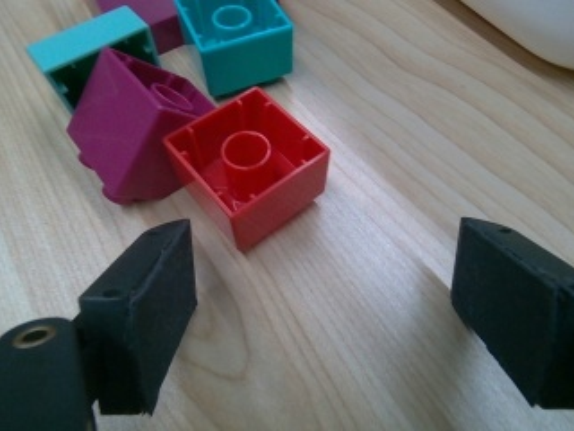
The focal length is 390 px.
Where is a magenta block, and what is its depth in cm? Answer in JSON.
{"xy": [164, 36], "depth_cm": 14.9}
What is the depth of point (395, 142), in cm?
13.2
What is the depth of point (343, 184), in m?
0.123
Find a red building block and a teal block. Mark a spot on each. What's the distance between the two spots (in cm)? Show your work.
Red building block: at (232, 139), depth ≈ 9.6 cm
Teal block: at (63, 54), depth ≈ 11.2 cm
Gap in the image plane ≈ 5.9 cm
Depth gap = 11.2 - 9.6 = 1.6 cm
Total distance = √(gap in the image plane² + depth gap²) = √(5.9² + 1.6²) = 6.1 cm
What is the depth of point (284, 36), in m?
0.128
